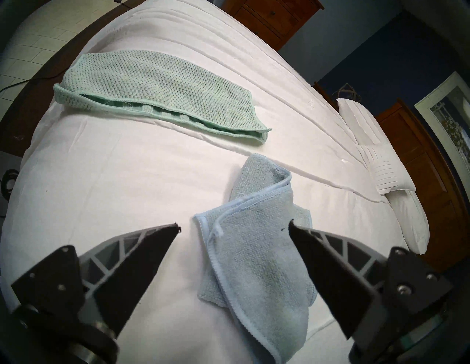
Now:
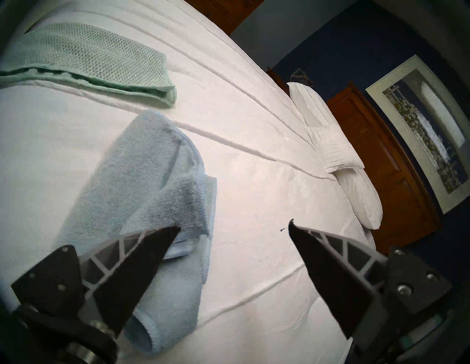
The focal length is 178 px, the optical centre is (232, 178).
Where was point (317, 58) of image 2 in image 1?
[364, 71]
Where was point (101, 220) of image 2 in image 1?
[247, 256]
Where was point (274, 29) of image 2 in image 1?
[319, 44]
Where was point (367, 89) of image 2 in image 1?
[416, 106]
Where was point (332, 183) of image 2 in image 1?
[385, 206]
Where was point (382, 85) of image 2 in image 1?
[430, 101]
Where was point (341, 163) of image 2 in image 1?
[394, 185]
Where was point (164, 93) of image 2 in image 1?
[260, 134]
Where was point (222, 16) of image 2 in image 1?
[270, 34]
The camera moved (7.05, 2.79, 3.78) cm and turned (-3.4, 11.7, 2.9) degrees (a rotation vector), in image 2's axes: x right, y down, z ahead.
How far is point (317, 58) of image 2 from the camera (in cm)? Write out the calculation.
In image 1: (364, 71)
Lens distortion: too large to triangulate
Estimated depth ≈ 208.7 cm
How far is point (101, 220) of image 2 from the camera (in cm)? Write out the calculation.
In image 1: (247, 256)
Lens distortion: too large to triangulate
Estimated depth ≈ 10.5 cm
